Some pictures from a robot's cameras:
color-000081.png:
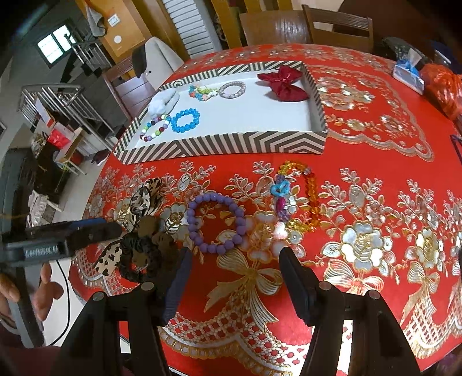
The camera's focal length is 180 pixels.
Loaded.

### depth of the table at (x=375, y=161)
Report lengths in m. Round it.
Maybe 0.16 m.

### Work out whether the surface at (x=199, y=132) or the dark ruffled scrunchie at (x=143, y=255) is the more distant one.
It would be the surface at (x=199, y=132).

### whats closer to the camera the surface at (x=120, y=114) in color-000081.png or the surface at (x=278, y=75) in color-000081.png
The surface at (x=278, y=75) in color-000081.png.

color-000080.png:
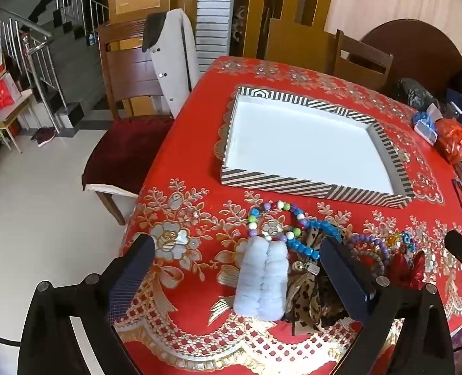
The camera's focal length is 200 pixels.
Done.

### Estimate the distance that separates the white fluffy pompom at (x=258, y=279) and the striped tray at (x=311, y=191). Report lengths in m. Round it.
Best guess: 0.14 m.

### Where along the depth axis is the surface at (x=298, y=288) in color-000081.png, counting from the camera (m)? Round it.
It's roughly 0.08 m from the lens.

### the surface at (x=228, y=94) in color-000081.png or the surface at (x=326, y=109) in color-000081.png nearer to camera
It's the surface at (x=326, y=109) in color-000081.png.

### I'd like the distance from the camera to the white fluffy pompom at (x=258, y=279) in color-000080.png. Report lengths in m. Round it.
Somewhere near 0.17 m.

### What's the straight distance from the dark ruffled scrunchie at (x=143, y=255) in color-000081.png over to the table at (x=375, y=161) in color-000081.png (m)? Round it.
The distance is about 0.29 m.

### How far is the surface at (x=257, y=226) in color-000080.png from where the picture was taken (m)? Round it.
Looks like 0.24 m.

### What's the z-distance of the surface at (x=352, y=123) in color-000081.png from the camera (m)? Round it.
Roughly 0.20 m.

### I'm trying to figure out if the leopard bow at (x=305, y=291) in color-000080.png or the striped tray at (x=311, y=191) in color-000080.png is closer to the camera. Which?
It looks like the leopard bow is nearer.

